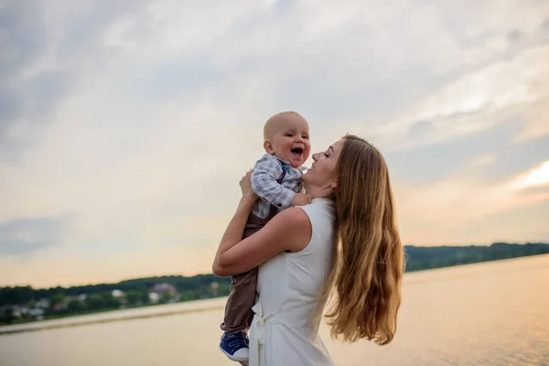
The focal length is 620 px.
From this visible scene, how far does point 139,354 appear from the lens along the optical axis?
54.3 ft

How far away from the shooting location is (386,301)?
277 cm

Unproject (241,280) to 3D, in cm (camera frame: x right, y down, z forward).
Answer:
(-14, 41, 265)

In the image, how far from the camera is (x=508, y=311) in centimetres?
1677

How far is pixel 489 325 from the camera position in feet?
48.3

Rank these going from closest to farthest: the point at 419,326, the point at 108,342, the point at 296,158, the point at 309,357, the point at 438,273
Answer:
1. the point at 309,357
2. the point at 296,158
3. the point at 419,326
4. the point at 108,342
5. the point at 438,273

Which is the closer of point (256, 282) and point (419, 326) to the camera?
point (256, 282)

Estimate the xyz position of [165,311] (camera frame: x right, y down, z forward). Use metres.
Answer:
(-7.11, 8.36, 40.53)

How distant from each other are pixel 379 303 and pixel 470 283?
3110 cm

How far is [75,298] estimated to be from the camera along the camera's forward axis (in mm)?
40750

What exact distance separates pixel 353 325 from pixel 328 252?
0.36 meters

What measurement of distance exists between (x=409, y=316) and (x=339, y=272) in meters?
17.4

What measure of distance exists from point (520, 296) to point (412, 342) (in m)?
8.45

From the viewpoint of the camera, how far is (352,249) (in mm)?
2617

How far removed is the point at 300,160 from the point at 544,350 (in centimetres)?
951

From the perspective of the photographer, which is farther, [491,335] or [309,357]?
[491,335]

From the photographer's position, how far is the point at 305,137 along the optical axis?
10.2ft

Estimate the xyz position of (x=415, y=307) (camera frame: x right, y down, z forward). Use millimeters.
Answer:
(4974, 4395, 21938)

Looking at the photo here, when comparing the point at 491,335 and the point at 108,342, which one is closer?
the point at 491,335

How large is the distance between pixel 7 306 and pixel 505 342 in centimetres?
3761

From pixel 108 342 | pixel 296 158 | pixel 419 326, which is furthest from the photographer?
pixel 108 342

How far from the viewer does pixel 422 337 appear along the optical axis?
559 inches

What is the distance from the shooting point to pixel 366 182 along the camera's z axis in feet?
8.65
